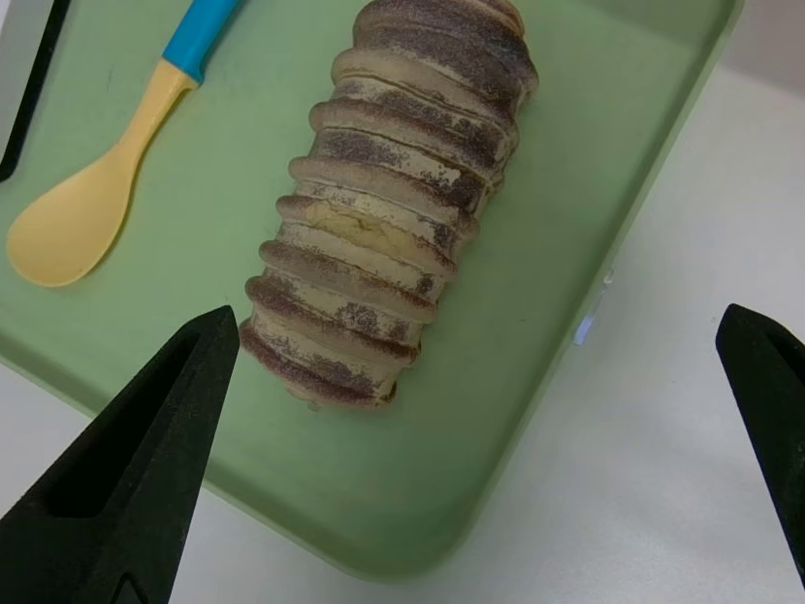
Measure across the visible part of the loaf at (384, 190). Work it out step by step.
Actual span ≈ 6.1 cm
Edge pixels: (306, 155), (476, 232)
Apparent span = sqrt((476 - 306)^2 + (232 - 155)^2) = 187 px
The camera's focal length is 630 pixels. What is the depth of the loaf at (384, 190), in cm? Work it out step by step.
Depth = focal length * actual span / apparent span = 630 * 6.1 / 187 = 20.6 cm
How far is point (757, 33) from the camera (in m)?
0.229
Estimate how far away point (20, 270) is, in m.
0.251
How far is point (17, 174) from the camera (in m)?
0.267
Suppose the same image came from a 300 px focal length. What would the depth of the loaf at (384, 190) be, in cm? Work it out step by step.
Depth = focal length * actual span / apparent span = 300 * 6.1 / 187 = 9.8 cm
